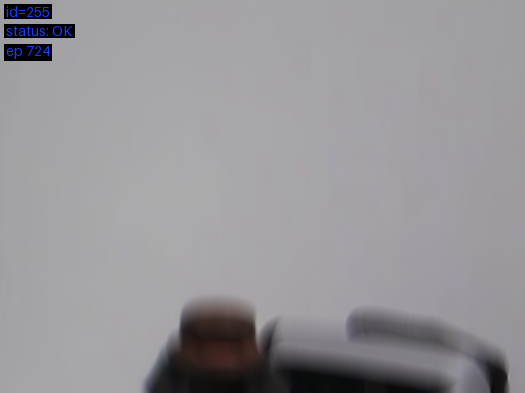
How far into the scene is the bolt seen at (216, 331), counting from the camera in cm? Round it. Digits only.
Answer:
11
